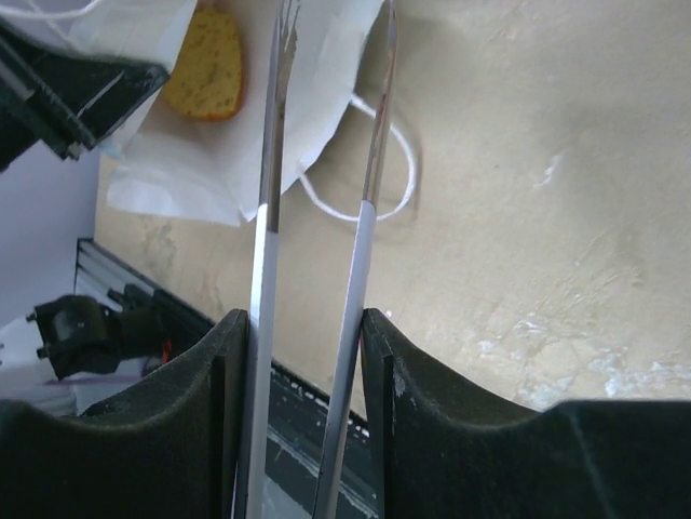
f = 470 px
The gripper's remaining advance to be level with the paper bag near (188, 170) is 232 mm.
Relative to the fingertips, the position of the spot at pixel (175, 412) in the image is lower.
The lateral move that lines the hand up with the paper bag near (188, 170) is 102 mm to the left.
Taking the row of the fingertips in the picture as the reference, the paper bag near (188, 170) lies above it.
